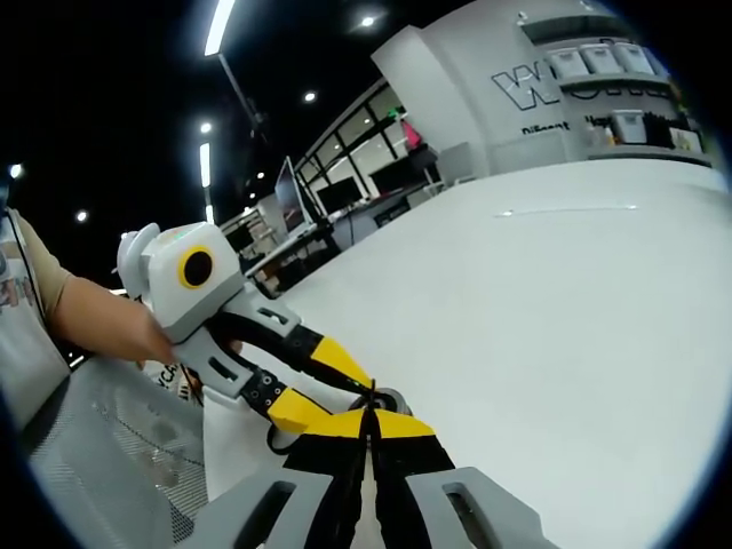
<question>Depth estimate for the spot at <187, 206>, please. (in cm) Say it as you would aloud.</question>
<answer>three hundred fourteen centimetres</answer>
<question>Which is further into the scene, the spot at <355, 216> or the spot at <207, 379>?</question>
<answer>the spot at <355, 216></answer>
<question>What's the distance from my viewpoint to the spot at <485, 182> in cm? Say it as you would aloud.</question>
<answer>seventy-nine centimetres</answer>
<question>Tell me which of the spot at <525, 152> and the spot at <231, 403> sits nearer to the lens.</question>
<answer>the spot at <231, 403></answer>
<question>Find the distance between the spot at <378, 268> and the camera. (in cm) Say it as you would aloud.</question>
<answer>forty-four centimetres</answer>
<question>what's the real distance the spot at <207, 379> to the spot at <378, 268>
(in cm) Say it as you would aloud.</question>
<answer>thirty-five centimetres</answer>
